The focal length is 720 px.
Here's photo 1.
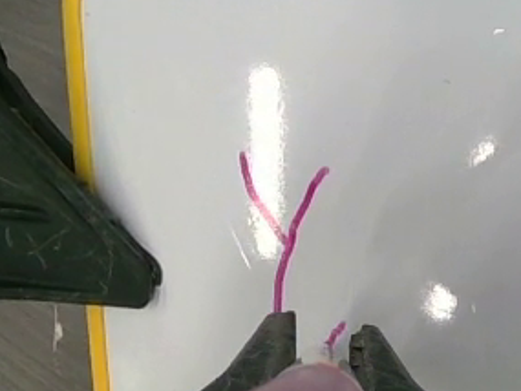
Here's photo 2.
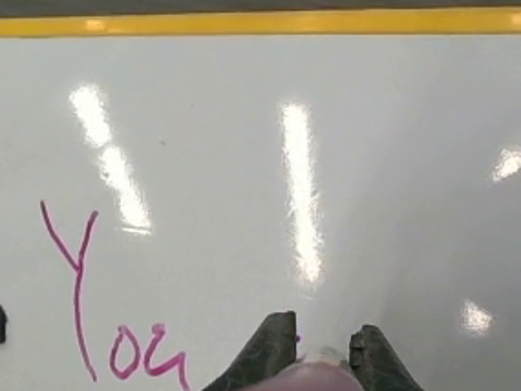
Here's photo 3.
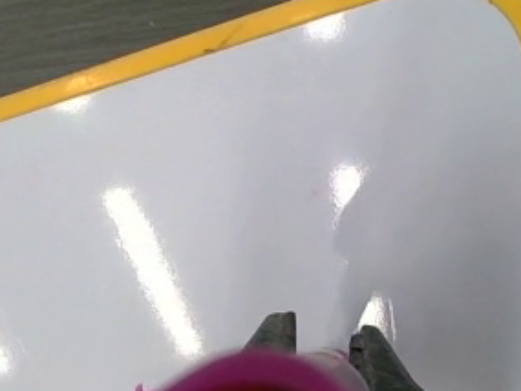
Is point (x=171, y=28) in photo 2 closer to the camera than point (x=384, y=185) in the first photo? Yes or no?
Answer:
no
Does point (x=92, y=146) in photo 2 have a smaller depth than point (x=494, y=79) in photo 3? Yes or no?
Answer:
no
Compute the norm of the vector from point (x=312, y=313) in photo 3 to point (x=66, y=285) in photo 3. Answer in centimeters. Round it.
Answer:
7
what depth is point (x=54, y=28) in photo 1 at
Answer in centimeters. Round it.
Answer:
45
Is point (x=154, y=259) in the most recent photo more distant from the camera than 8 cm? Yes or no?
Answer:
yes
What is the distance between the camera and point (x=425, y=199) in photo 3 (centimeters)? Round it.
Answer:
17
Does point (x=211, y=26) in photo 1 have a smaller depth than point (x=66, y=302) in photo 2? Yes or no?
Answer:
yes
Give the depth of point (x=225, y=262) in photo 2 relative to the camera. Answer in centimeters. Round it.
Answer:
21
